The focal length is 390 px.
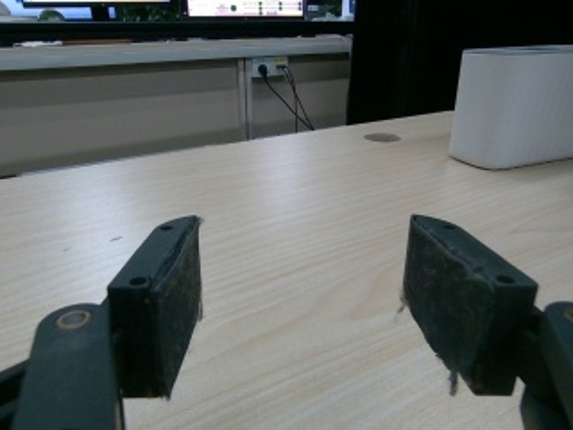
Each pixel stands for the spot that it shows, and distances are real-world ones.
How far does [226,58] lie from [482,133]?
4.454 ft

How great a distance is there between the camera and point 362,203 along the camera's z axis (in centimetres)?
32.9

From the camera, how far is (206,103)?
5.217 feet

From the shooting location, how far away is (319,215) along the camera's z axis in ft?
1.01

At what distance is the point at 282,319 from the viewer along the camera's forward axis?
198mm

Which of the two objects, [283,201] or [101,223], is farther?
[283,201]

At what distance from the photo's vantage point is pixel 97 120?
1.40m

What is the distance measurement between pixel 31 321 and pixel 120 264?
0.199 ft

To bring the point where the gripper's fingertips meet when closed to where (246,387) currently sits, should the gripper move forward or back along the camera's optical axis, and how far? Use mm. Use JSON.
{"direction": "forward", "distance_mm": 46}

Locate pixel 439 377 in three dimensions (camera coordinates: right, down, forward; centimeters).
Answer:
(6.5, 6.9, 16.6)

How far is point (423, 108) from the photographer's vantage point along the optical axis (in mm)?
1493

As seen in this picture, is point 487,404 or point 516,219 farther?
point 516,219

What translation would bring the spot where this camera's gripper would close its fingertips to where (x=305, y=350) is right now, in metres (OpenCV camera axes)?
(0.003, 0.055, 0.066)

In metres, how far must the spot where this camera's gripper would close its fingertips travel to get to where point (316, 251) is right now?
0.15

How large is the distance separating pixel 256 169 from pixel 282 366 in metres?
0.27

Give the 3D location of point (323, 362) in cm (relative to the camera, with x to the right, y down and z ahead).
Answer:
(1.6, 6.5, 17.2)

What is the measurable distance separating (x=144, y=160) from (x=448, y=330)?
0.41m

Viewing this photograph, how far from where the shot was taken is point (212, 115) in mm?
1622

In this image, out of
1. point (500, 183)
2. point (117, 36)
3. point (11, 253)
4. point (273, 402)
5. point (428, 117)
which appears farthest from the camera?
point (117, 36)

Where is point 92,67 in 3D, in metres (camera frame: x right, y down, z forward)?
(-0.680, -0.517, 1.331)

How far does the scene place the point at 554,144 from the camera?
1.351 feet

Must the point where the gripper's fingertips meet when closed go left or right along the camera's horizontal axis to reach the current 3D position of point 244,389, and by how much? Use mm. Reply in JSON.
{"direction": "left", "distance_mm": 23}

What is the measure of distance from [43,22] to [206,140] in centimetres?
83.6

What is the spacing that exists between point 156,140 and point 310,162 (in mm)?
1261

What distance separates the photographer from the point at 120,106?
1427mm

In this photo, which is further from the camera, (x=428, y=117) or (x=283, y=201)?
(x=428, y=117)

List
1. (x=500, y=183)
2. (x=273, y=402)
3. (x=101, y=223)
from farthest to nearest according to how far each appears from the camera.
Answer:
(x=500, y=183) → (x=101, y=223) → (x=273, y=402)
